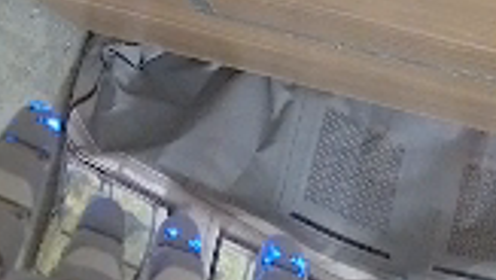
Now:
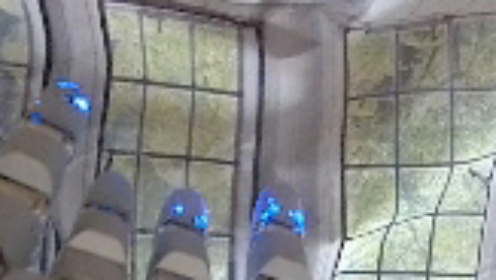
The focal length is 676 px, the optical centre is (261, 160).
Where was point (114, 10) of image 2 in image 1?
[228, 248]
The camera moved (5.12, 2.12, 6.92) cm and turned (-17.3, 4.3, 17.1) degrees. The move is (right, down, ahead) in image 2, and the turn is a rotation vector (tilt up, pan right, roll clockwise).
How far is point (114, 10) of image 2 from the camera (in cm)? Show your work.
In image 1: (228, 248)
Lens distortion: small, but non-square pixels can throw off triangulation
Depth ~ 69.3 cm
